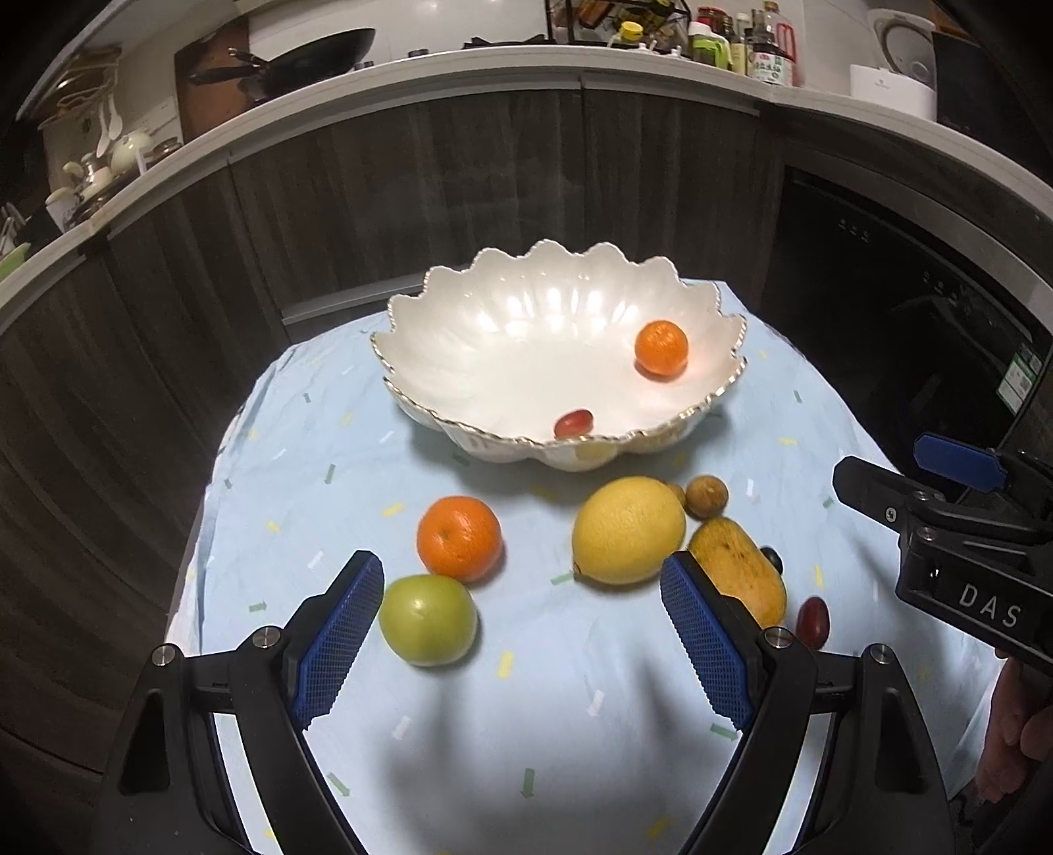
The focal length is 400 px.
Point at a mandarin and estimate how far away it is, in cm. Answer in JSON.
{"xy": [459, 533], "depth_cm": 19.9}
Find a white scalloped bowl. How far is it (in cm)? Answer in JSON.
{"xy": [502, 345], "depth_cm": 36.6}
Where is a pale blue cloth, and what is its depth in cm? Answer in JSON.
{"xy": [323, 473], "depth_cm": 27.2}
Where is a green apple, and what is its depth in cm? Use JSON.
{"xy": [429, 619], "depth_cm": 16.2}
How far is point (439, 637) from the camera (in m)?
0.161
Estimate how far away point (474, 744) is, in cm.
15.1
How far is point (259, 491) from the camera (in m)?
0.260
